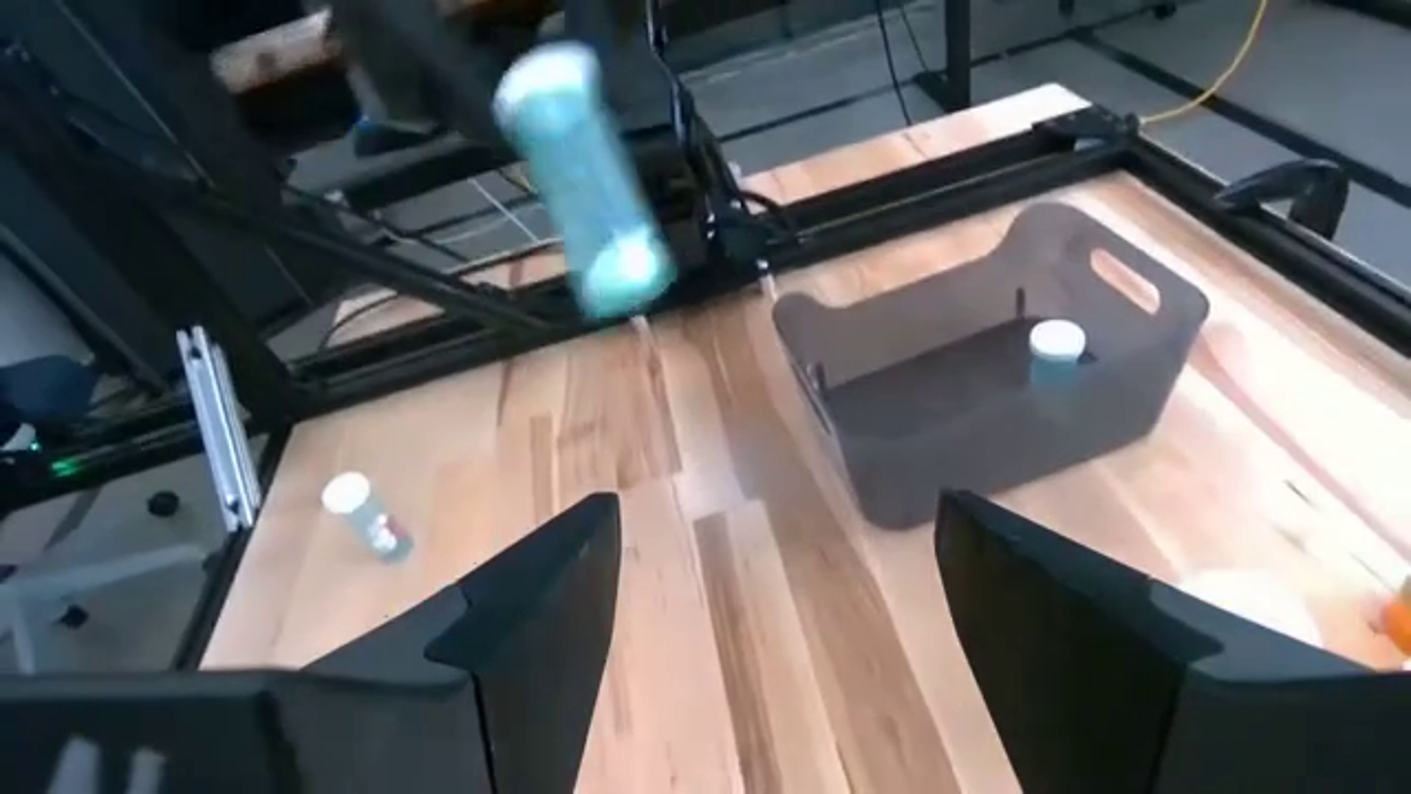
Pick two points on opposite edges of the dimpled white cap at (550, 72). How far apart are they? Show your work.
Actual size ≈ 2.5 cm
Edges: (495, 95), (593, 56)
Size in pixels = sqrt((593 - 495)^2 + (95 - 56)^2) = 105 px
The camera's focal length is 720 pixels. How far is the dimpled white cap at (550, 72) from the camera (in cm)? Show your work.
Distance = focal length * actual size / size in pixels = 720 * 2.5 / 105 = 17.1 cm
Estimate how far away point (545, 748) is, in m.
0.07
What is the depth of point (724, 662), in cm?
35.1
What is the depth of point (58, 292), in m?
2.10
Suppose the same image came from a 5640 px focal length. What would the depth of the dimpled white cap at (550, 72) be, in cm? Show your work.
Distance = focal length * actual size / size in pixels = 5640 * 2.5 / 105 = 134.3 cm
